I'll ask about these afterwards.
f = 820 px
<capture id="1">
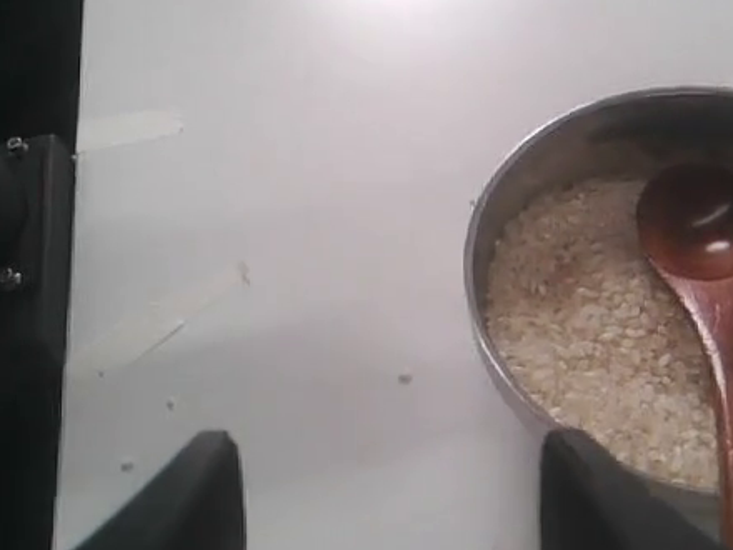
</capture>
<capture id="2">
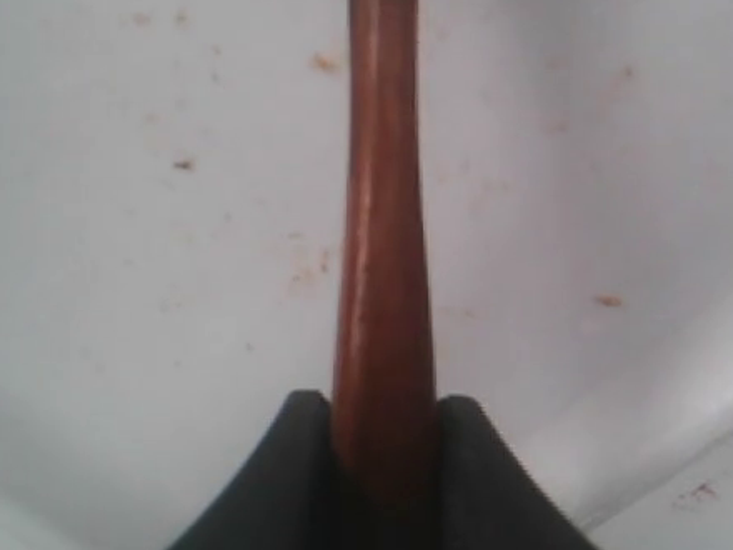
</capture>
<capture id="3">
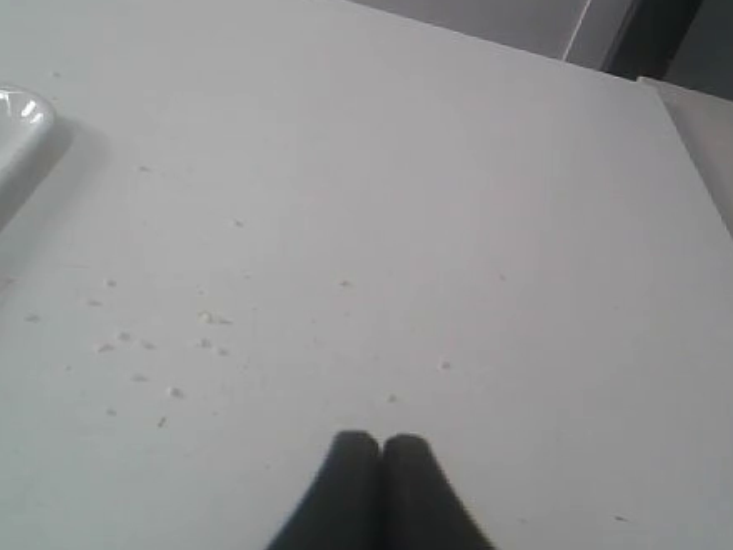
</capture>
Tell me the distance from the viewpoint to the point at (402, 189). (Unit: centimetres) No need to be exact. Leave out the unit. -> 46
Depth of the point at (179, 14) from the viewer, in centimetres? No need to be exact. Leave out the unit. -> 56
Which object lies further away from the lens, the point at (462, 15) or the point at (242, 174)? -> point at (462, 15)
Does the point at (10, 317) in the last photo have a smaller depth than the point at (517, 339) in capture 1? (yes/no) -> no
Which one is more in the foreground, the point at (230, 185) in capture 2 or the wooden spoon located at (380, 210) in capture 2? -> wooden spoon located at (380, 210) in capture 2
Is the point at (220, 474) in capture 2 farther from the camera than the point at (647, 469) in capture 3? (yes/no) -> no
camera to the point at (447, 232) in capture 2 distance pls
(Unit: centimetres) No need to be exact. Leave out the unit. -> 14
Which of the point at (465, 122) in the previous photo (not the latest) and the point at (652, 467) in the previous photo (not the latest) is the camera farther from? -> point at (652, 467) in the previous photo (not the latest)
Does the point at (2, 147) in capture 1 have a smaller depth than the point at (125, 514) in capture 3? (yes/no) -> no
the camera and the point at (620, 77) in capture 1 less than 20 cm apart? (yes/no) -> no
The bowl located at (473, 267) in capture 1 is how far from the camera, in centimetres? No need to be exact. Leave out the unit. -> 26
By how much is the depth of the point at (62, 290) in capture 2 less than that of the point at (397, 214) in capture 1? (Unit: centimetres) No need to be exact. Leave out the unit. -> 21
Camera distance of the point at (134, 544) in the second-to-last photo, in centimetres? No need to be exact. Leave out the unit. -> 16
